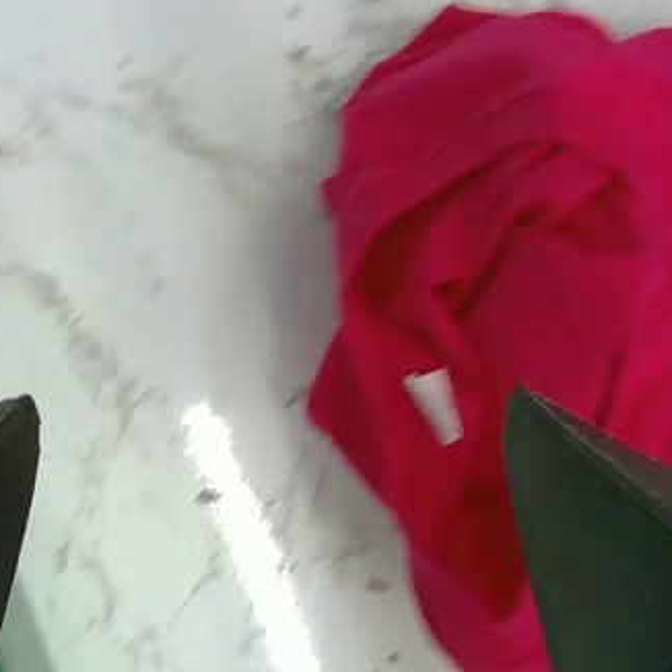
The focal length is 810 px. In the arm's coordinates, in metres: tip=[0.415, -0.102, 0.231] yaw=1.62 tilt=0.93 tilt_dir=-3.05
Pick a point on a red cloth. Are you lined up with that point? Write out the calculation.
Red cloth: pixel (569, 225)
Spot straight below the gripper: (299, 379)
Offset right in the image ≈ 0.094 m
Offset up in the image ≈ 0.054 m
Image right, in the arm's axes = (cos(yaw), sin(yaw)) = (cos(1.62), sin(1.62)) = (-0.049, 0.999)
Image up, in the arm's axes = (-sin(yaw), cos(yaw)) = (-0.999, -0.049)
Move = offset right * image right + offset up * image up = 0.094 * (-0.049, 0.999) + 0.054 * (-0.999, -0.049) = (-0.059, 0.091) m
Target = tip + move = (0.415, -0.102) + (-0.059, 0.091) = (0.356, -0.011) m
Distance to move = sqrt((-0.059)^2 + 0.091^2) = 0.108 m
Lined up (within 0.02 m)? 0.108 >= 0.02, so no
